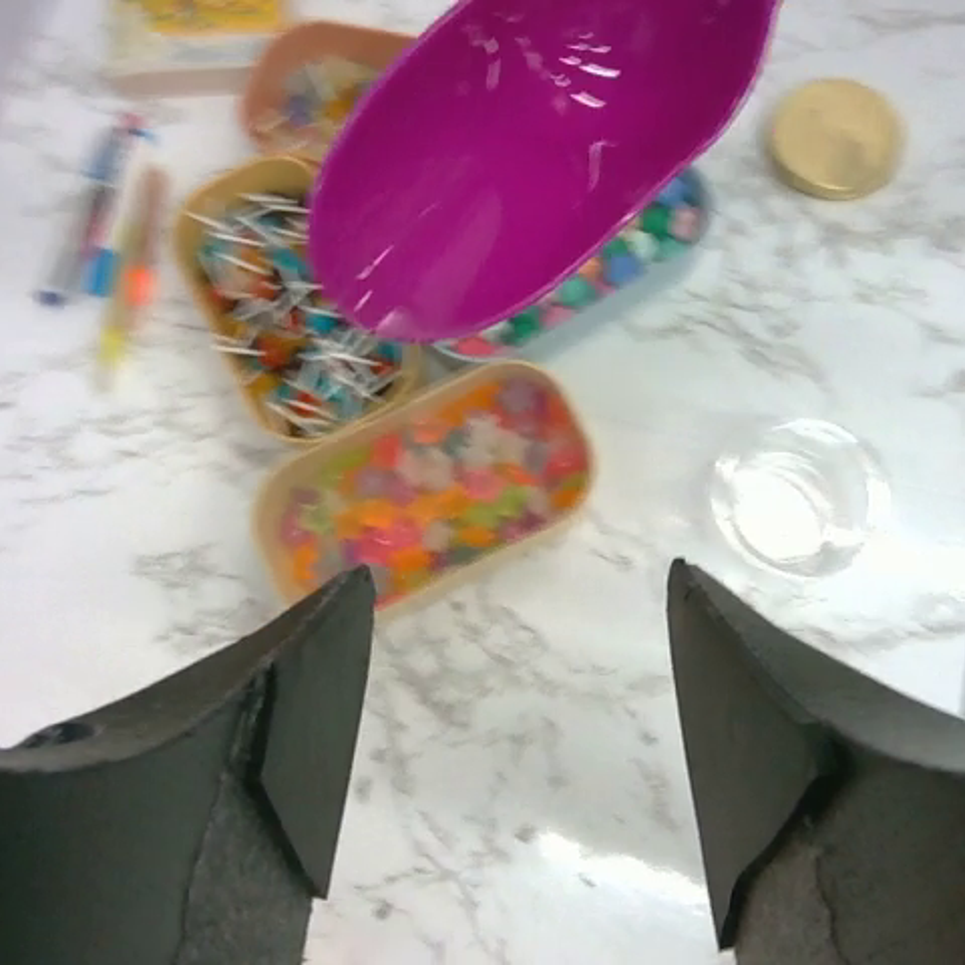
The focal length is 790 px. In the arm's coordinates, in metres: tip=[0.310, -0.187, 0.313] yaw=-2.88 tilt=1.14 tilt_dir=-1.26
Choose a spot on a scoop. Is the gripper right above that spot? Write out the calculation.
Scoop: at (535, 151)
Going straight down, the gripper lands at: (583, 656)
Offset right in the image ≈ 0.004 m
Offset up in the image ≈ 0.094 m
Image right, in the arm's axes = (cos(yaw), sin(yaw)) = (cos(-2.88), sin(-2.88)) = (-0.966, -0.259)
Image up, in the arm's axes = (-sin(yaw), cos(yaw)) = (0.259, -0.966)
Move = offset right × image right + offset up × image up = 0.004 × (-0.966, -0.259) + 0.094 × (0.259, -0.966) = (0.020, -0.092) m
Target = tip + move = (0.310, -0.187) + (0.020, -0.092) = (0.330, -0.279) m
Length of the move = √(0.020² + (-0.092)²) = 0.094 m
Lined up (within 0.02 m)? 0.094 ≥ 0.02, so no
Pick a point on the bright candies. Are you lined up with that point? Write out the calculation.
Bright candies: at (437, 485)
Going straight down, the gripper lands at: (583, 656)
Offset right in the image ≈ -0.080 m
Offset up in the image ≈ 0.096 m
Image right, in the arm's axes = (cos(yaw), sin(yaw)) = (cos(-2.88), sin(-2.88)) = (-0.966, -0.259)
Image up, in the arm's axes = (-sin(yaw), cos(yaw)) = (0.259, -0.966)
Move = offset right × image right + offset up × image up = -0.080 × (-0.966, -0.259) + 0.096 × (0.259, -0.966) = (0.102, -0.072) m
Target = tip + move = (0.310, -0.187) + (0.102, -0.072) = (0.412, -0.259) m
Length of the move = √(0.102² + (-0.072)²) = 0.125 m
Lined up (within 0.02 m)? 0.125 ≥ 0.02, so no
